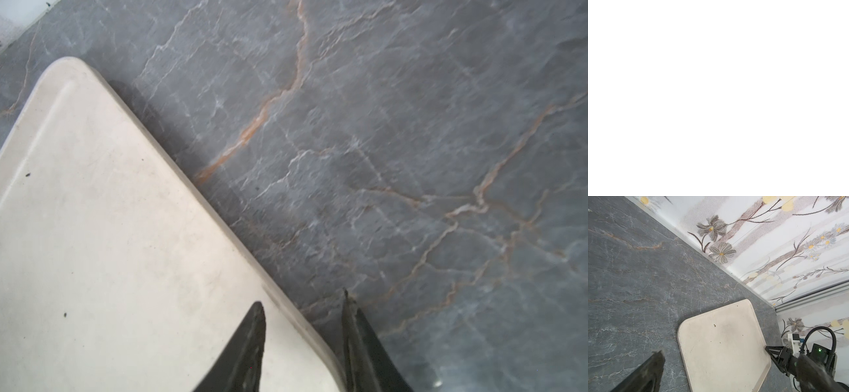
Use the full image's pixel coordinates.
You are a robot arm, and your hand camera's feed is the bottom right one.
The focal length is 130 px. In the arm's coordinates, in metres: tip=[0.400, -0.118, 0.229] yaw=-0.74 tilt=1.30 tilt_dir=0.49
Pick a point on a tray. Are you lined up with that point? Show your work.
Tray: pixel (724, 351)
Spot straight below the gripper: (617, 381)
Offset right in the picture ≈ 0.235 m
Offset up in the picture ≈ 0.079 m
Picture right, in the arm's axes = (cos(yaw), sin(yaw)) = (cos(-0.74), sin(-0.74)) = (0.738, -0.674)
Picture up, in the arm's axes = (-sin(yaw), cos(yaw)) = (0.674, 0.738)
Move = offset right × picture right + offset up × picture up = 0.235 × (0.738, -0.674) + 0.079 × (0.674, 0.738) = (0.227, -0.100) m
Goal = tip + move = (0.400, -0.118) + (0.227, -0.100) = (0.627, -0.218) m
Distance to move = √(0.227² + (-0.100)²) = 0.248 m
Lined up (within 0.02 m)? 0.248 ≥ 0.02, so no
